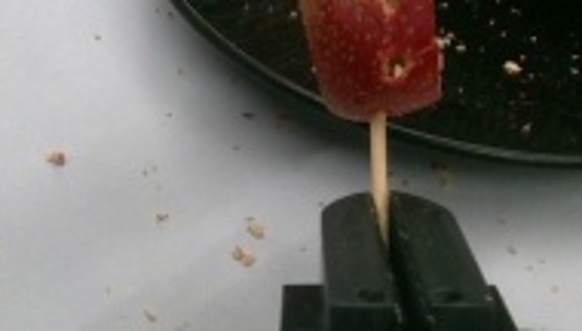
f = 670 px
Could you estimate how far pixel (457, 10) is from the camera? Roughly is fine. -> ~21 centimetres
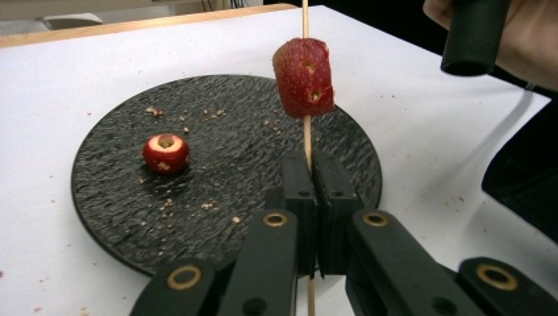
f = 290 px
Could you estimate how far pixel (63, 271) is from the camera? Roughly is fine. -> ~15 centimetres
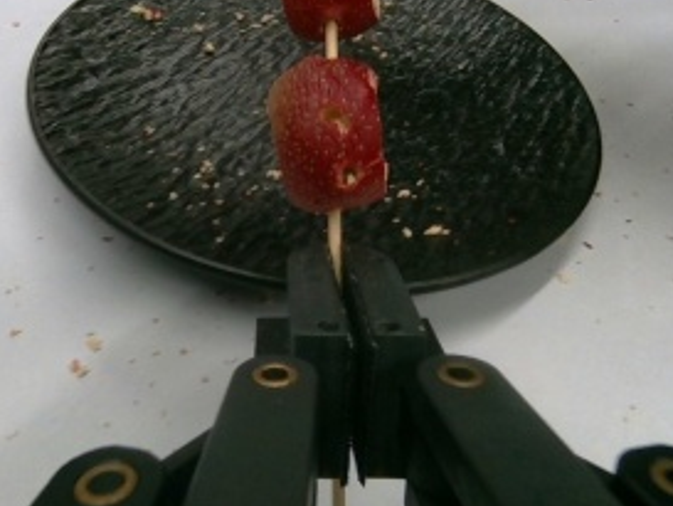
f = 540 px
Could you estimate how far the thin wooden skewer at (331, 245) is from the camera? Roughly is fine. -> ~11 centimetres
